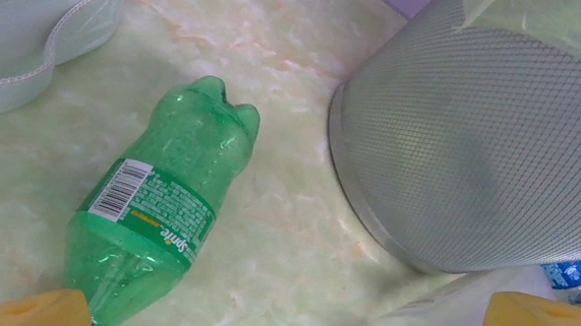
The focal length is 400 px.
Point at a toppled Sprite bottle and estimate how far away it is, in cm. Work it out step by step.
Location: (164, 204)
Opposite edges: (106, 172), (203, 245)
Span in the image = √((203 - 106)² + (245 - 172)²) = 121 px
Physical span ≈ 5.9 cm
Depth = focal length · physical span / span in the image = 400 · 5.9 / 121 = 19.5 cm
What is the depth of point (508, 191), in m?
0.235
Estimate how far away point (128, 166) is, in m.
0.190
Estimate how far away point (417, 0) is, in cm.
52.1
